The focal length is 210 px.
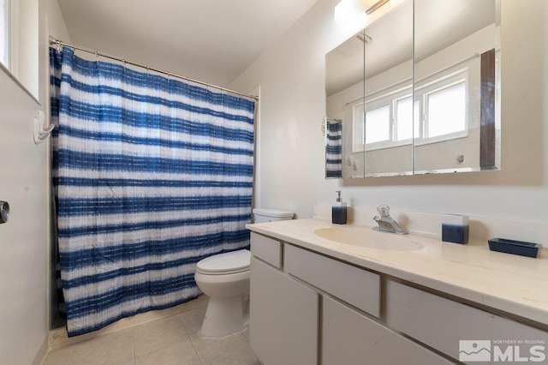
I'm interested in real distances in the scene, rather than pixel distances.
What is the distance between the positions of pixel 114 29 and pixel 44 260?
1816mm

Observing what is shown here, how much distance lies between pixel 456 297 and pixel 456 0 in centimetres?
117

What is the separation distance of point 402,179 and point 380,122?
0.33m

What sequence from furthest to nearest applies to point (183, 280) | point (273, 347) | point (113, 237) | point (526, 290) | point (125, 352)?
point (183, 280), point (113, 237), point (125, 352), point (273, 347), point (526, 290)

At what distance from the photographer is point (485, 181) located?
0.82m

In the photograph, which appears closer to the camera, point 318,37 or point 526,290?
point 526,290

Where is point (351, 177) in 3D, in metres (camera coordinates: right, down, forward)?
(0.47, -0.03, 1.30)

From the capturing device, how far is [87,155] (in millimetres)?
1469

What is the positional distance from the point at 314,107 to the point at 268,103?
0.67m

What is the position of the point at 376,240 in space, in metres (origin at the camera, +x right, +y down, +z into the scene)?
(0.49, 0.27, 1.02)

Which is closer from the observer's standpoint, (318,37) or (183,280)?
(318,37)

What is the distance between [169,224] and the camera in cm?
178

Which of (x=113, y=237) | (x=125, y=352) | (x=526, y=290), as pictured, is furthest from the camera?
(x=113, y=237)

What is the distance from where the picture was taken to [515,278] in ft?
1.63

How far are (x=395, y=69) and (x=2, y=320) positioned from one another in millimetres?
2000

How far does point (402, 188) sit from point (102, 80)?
6.71ft

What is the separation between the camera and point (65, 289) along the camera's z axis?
1.37 m

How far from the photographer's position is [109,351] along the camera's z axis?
132cm

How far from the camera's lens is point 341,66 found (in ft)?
4.49

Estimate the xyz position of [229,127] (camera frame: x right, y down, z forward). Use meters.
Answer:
(-0.43, -0.53, 2.08)

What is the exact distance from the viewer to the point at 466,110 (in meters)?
0.87

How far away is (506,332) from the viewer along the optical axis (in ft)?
1.37

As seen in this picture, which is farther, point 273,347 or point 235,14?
point 235,14
